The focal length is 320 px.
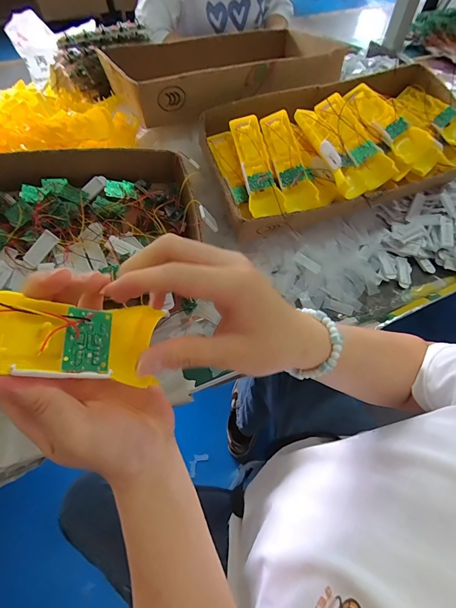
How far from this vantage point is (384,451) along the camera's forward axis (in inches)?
10.71

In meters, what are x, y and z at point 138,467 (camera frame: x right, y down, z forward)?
(-0.055, 0.100, 0.198)

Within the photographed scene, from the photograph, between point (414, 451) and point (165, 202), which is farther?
point (165, 202)

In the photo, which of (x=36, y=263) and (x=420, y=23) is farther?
(x=420, y=23)

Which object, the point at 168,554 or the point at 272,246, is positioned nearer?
the point at 168,554

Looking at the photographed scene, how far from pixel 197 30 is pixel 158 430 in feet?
4.167

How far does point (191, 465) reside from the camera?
1.091 metres

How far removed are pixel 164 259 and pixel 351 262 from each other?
44.6cm

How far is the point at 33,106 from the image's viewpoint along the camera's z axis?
621 millimetres

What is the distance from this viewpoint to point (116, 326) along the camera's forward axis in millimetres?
217

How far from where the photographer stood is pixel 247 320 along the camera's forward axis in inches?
7.58

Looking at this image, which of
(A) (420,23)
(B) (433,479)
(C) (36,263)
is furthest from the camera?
(A) (420,23)

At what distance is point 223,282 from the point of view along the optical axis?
187 millimetres

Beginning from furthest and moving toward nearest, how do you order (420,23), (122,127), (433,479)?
1. (420,23)
2. (122,127)
3. (433,479)

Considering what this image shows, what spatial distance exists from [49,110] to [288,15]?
0.967 metres

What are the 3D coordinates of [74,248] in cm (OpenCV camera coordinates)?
(-22.2, -8.1, 46.7)

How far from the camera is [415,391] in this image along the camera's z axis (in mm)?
337

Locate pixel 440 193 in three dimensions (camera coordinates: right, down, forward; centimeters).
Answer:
(38.2, -19.8, 58.1)

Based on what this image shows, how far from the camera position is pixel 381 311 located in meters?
0.538

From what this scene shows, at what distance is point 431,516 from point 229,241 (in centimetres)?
43.6

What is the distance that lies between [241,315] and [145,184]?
1.418ft

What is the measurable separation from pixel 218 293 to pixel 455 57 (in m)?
1.494

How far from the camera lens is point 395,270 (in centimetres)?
57.5
